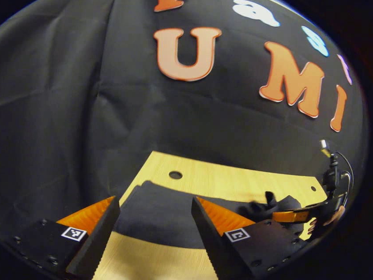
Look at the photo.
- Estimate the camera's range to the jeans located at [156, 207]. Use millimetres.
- The jeans located at [156, 207] is at a depth of 365 millimeters.
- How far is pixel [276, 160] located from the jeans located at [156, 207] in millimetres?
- The 3D distance between pixel [276, 160] and the jeans located at [156, 207] comes to 677 millimeters.
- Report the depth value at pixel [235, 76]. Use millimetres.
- Pixel [235, 76] has a depth from the camera of 509 millimeters.
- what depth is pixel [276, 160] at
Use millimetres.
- Pixel [276, 160] has a depth from the camera of 671 millimeters.
